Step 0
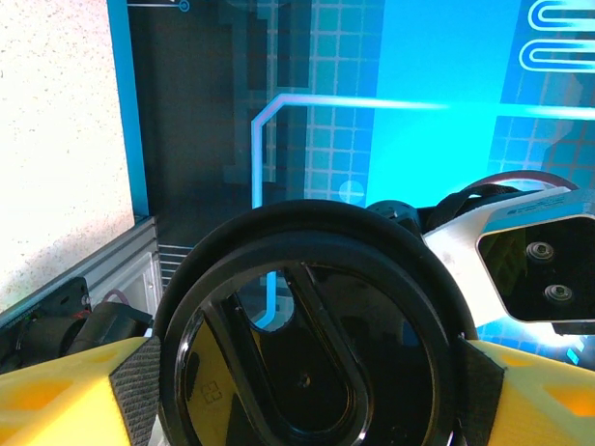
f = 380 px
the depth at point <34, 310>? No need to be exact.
Approximately 453 millimeters.

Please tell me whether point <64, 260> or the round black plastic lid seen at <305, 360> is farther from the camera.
Point <64, 260>.

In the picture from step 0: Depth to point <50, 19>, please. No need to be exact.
Approximately 451 millimeters.

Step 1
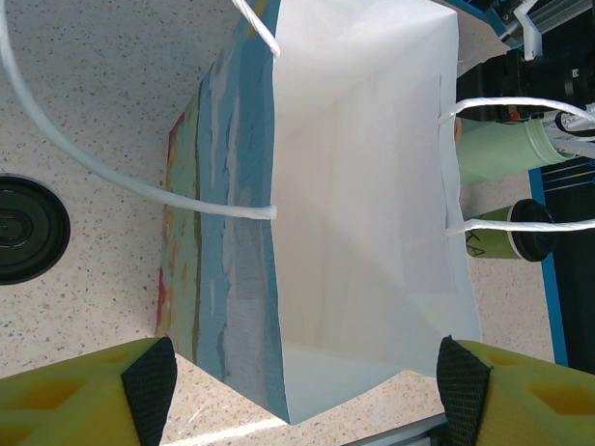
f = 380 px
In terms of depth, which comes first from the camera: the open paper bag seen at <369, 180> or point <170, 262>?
The open paper bag seen at <369, 180>.

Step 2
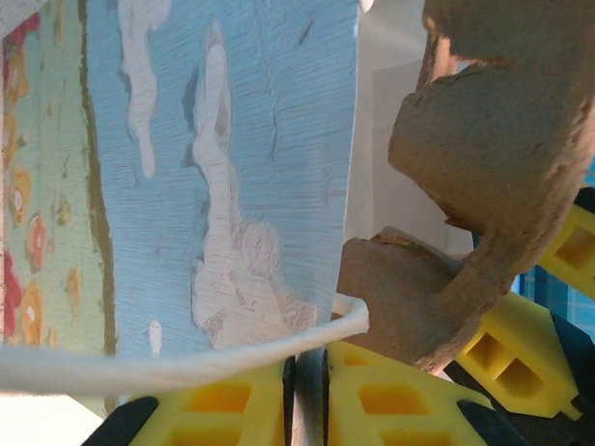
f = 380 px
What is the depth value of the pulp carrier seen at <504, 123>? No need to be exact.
Approximately 82 millimeters.

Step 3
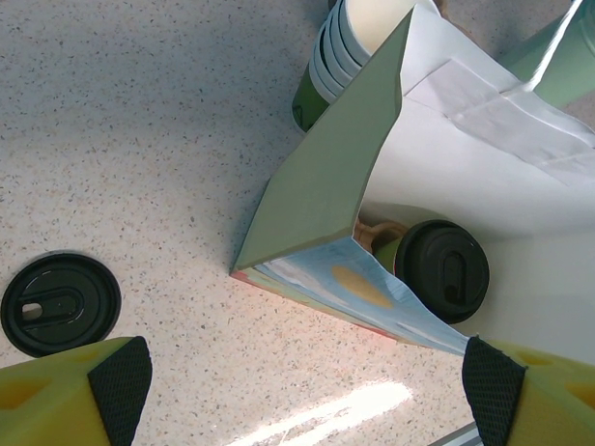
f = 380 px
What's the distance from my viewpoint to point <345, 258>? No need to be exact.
Approximately 143 millimeters.

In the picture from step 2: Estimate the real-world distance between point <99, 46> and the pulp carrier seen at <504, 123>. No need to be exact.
Approximately 139 millimeters.

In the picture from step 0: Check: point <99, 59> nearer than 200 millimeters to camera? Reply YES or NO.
NO.

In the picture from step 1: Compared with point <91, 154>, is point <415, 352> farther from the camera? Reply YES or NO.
NO.

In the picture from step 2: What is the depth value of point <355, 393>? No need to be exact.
Approximately 64 millimeters.

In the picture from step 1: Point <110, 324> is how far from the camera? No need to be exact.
Approximately 340 millimeters.

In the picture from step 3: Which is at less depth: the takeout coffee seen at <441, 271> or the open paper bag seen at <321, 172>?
The open paper bag.

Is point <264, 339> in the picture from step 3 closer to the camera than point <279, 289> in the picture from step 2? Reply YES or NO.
NO.

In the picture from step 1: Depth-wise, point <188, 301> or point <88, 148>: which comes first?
Point <188, 301>.

